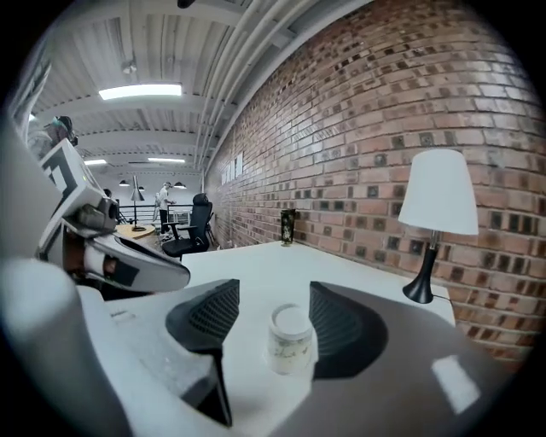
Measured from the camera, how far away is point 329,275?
1.310ft

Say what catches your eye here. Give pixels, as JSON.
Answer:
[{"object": "cup", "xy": [291, 339]}]

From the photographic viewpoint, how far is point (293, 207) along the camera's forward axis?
80.5 cm

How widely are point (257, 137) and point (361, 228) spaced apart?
124.4 centimetres

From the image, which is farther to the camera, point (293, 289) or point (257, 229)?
point (257, 229)

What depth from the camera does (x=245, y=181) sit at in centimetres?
144.8

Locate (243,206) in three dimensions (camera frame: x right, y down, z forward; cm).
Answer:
(-34.7, -12.8, 148.8)

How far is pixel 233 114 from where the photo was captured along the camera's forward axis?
2.04 metres

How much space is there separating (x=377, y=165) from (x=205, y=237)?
184.4 cm

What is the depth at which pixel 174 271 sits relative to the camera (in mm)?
107

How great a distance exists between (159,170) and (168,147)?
0.82m

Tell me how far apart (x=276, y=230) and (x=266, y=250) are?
33.7 centimetres

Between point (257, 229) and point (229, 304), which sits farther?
point (257, 229)

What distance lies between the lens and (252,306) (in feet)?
0.85

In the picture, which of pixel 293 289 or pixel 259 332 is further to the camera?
pixel 293 289

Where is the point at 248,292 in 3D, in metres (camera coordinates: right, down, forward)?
(-0.065, 0.200, 0.311)

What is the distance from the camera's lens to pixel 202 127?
7.530 feet

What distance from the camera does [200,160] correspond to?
373.6 centimetres
